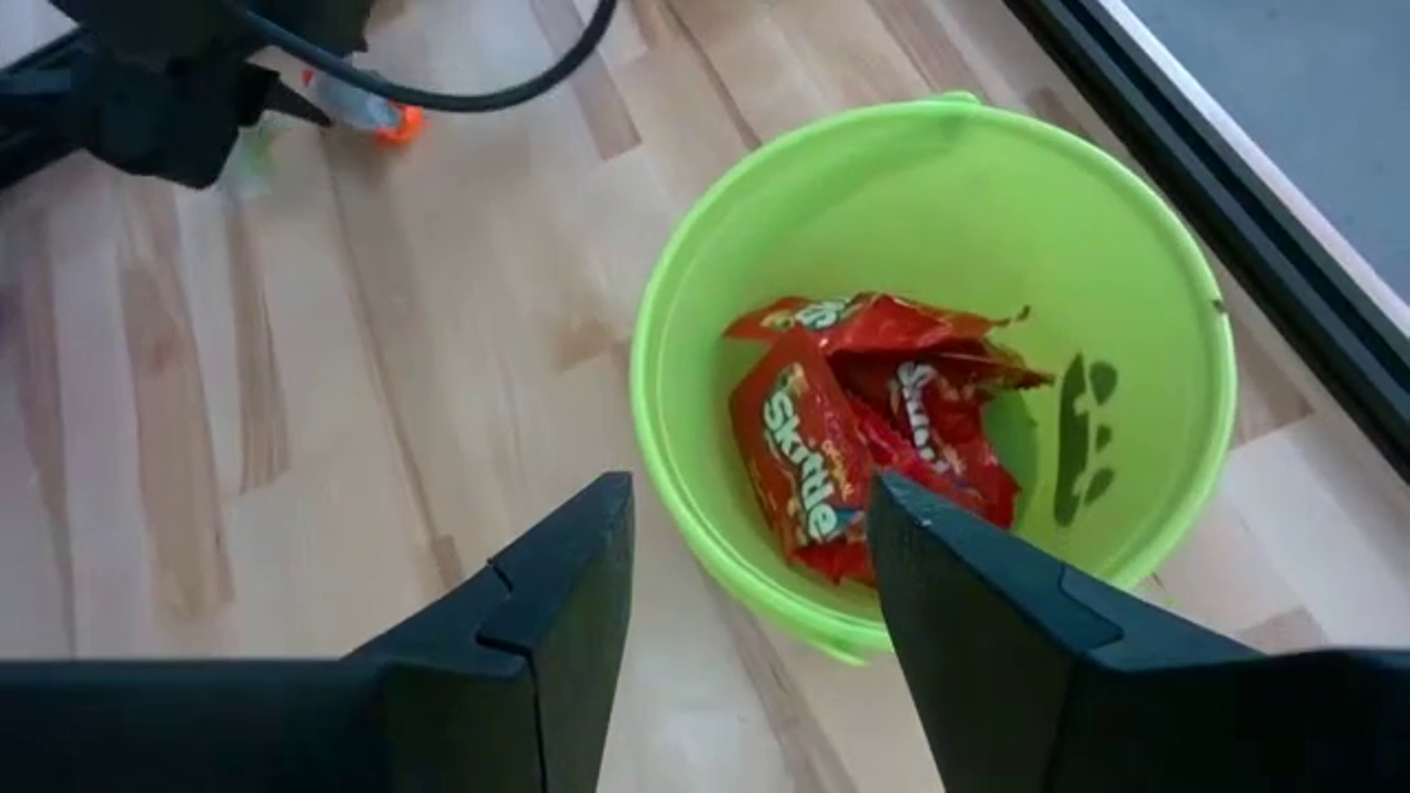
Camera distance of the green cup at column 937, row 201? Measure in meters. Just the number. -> 0.227
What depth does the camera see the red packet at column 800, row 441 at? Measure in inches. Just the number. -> 8.7
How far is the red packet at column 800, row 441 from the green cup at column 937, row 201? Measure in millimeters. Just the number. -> 88
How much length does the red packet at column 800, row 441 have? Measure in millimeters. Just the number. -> 73
